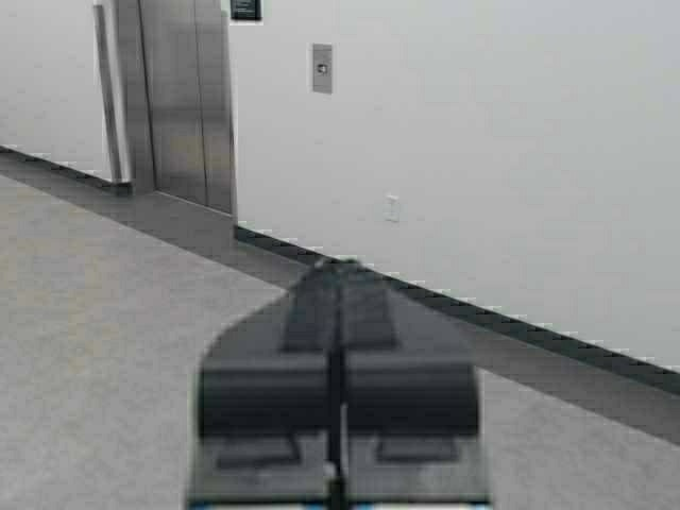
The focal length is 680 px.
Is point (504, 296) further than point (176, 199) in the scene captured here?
No

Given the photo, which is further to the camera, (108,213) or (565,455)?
(108,213)

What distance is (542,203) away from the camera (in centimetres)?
250.4

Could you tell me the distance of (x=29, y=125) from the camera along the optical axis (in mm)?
5137

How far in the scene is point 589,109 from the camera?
2311mm

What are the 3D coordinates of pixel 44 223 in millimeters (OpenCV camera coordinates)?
(-1830, -84, 3901)

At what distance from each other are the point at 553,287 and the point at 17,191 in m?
3.586

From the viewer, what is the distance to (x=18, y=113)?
520.8 centimetres

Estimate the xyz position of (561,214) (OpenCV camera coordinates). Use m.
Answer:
(0.712, -0.088, 2.466)

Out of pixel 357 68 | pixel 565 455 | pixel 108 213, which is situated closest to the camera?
pixel 565 455

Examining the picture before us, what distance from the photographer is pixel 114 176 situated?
14.670 ft

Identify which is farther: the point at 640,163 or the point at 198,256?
the point at 198,256

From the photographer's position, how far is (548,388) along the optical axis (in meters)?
2.382

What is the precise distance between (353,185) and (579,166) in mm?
1077

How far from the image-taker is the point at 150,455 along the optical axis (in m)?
1.969

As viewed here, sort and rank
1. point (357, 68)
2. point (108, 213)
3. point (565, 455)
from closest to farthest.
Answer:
point (565, 455) → point (357, 68) → point (108, 213)

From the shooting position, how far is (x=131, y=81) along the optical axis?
4.274 m

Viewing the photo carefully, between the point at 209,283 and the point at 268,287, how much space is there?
0.283 meters

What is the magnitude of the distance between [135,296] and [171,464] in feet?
4.025

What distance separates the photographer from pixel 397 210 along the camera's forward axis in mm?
2964

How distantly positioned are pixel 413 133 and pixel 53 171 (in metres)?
3.323

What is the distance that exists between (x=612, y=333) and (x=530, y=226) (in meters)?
0.483

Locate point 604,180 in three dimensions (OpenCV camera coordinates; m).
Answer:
(0.820, -0.200, 2.332)
